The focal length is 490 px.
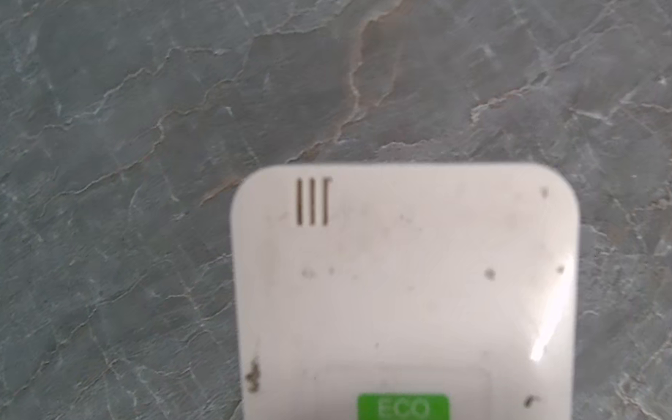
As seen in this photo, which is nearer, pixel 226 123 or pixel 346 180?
pixel 346 180

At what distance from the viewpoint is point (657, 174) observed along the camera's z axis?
17.6 centimetres

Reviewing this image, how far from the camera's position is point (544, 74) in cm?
19.6

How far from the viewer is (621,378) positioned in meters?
0.166

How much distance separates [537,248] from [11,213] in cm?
25.8

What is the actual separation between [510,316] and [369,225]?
2.6 centimetres

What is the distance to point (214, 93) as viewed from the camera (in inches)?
9.33

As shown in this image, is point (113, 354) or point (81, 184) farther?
point (81, 184)

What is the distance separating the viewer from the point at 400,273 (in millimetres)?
76

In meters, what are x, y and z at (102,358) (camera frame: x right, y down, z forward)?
(-0.101, 0.063, 0.229)

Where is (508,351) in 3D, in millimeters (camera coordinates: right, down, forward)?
(28, 21, 73)

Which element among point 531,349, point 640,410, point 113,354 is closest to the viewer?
point 531,349

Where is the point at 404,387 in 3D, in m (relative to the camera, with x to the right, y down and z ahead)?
(0.012, 0.027, 0.077)

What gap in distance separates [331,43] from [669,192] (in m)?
0.151

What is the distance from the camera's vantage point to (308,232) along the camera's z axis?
0.261 feet

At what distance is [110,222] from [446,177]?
203 mm

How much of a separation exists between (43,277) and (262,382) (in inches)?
7.92

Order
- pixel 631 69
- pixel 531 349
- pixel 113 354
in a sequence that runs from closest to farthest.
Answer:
pixel 531 349
pixel 631 69
pixel 113 354

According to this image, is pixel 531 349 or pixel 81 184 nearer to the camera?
pixel 531 349

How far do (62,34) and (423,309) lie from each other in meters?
0.255

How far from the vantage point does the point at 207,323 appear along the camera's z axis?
0.714 feet

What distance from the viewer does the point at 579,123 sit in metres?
0.188

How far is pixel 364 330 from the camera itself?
0.078 meters
